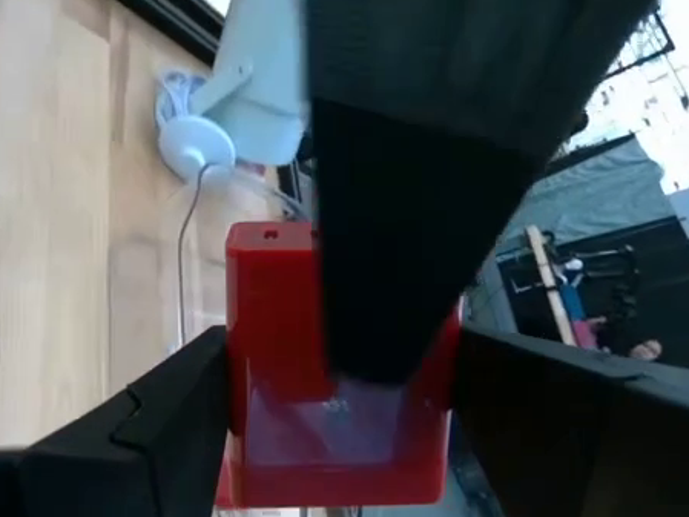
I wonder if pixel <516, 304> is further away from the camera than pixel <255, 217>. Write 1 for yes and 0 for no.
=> 1
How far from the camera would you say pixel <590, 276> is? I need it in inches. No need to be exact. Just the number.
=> 136
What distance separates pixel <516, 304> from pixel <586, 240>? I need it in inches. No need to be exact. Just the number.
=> 38
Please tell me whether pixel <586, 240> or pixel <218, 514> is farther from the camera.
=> pixel <586, 240>
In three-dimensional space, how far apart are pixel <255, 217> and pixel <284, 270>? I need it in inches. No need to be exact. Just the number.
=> 18
